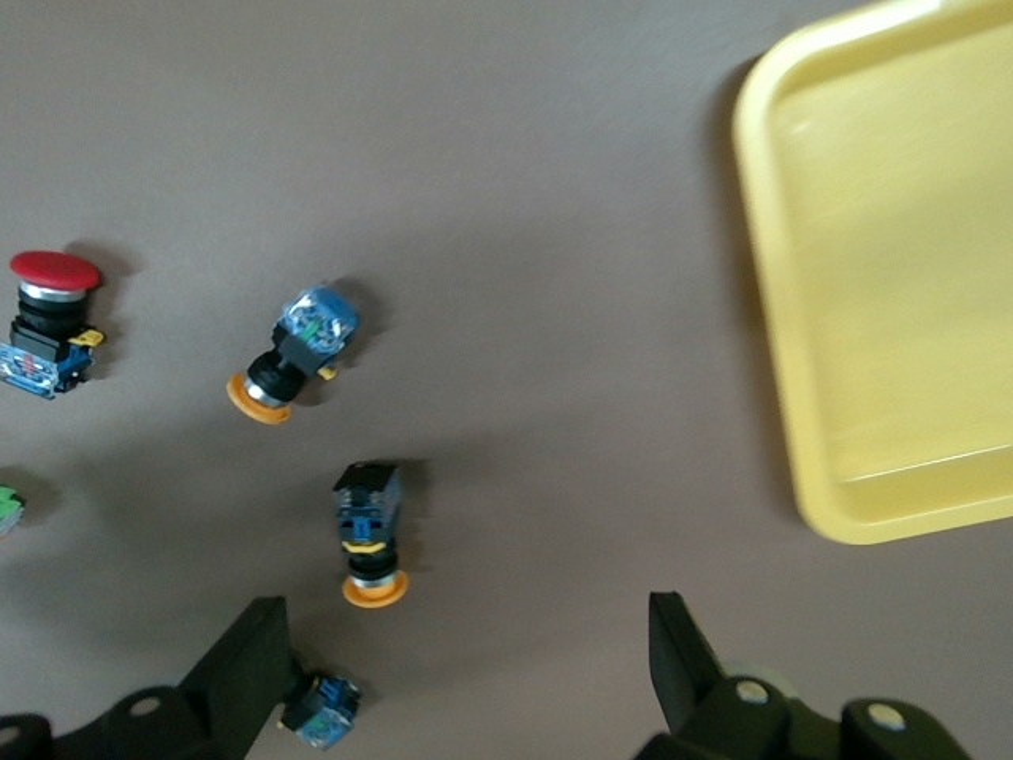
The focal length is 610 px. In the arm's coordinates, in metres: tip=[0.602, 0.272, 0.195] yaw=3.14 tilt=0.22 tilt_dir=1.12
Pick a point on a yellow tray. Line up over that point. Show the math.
Yellow tray: pixel (874, 119)
Going straight down, the gripper lands at: (520, 379)
Error right in the image ≈ 0.173 m
Error up in the image ≈ 0.136 m
Image right, in the arm's axes = (cos(yaw), sin(yaw)) = (cos(3.14), sin(3.14)) = (-1.000, 0.002)
Image up, in the arm's axes = (-sin(yaw), cos(yaw)) = (-0.002, -1.000)
Move = error right * image right + error up * image up = 0.173 * (-1.000, 0.002) + 0.136 * (-0.002, -1.000) = (-0.173, -0.136) m
Target = tip + move = (0.602, 0.272) + (-0.173, -0.136) = (0.429, 0.136) m
Length of the move = sqrt((-0.173)^2 + (-0.136)^2) = 0.220 m
Already lined up (within 0.02 m)? 0.220 >= 0.02, so no
